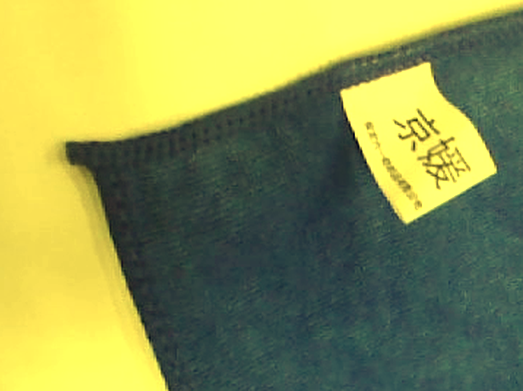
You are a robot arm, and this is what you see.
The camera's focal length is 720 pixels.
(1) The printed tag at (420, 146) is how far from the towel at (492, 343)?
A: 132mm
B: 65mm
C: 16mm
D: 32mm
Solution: B
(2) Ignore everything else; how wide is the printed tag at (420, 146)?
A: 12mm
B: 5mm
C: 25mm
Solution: C
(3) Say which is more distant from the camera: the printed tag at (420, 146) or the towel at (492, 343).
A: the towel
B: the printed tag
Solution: A
